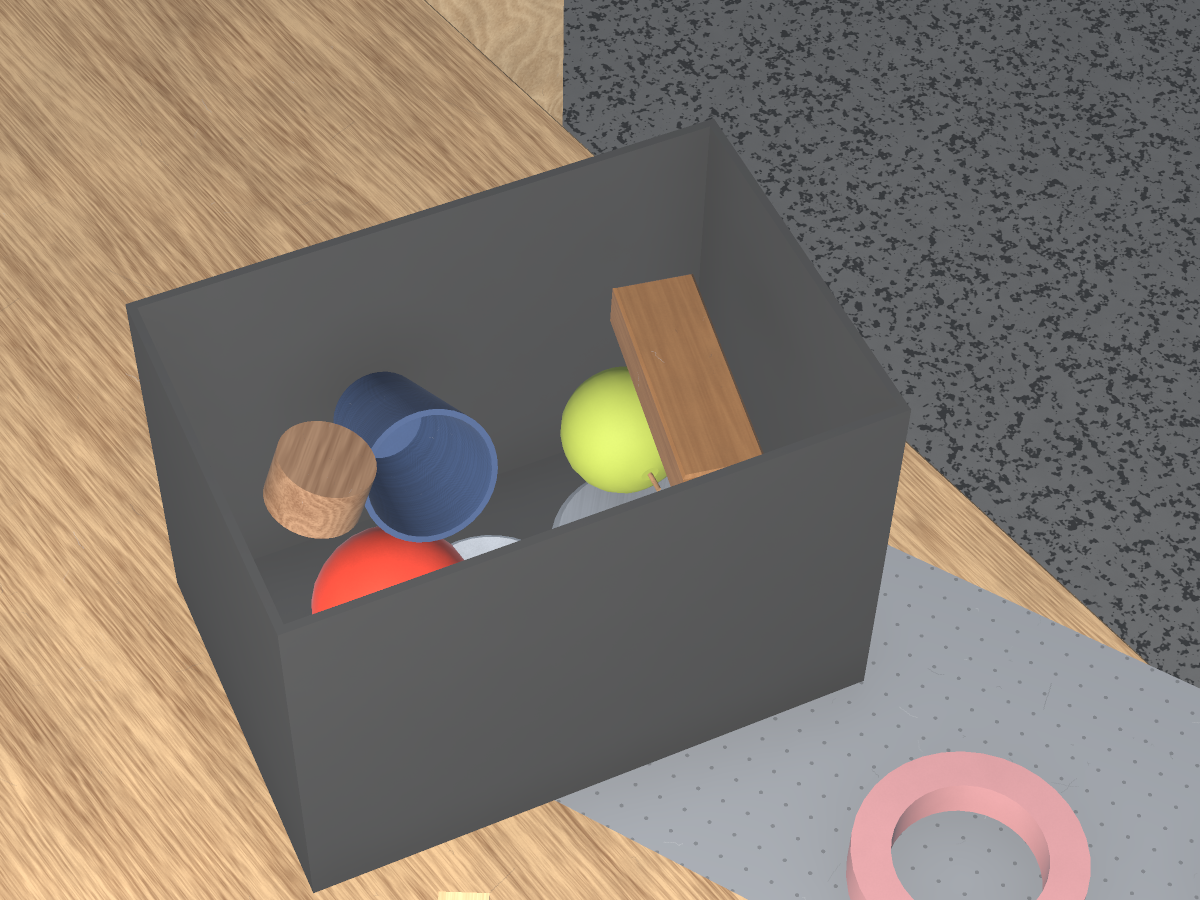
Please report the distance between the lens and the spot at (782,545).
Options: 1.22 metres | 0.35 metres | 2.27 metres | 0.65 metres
1.22 metres
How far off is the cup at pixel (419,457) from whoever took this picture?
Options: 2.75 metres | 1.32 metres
1.32 metres
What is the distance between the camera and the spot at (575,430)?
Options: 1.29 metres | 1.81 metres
1.29 metres
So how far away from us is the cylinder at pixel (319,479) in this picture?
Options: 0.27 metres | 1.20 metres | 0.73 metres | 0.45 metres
1.20 metres
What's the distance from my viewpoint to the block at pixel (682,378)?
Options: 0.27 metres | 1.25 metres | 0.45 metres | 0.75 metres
1.25 metres
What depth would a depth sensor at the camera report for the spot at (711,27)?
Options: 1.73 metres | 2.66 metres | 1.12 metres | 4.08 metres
2.66 metres
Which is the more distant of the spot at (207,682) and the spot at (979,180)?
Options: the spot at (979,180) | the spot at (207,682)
the spot at (979,180)
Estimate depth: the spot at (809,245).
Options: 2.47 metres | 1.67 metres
2.47 metres
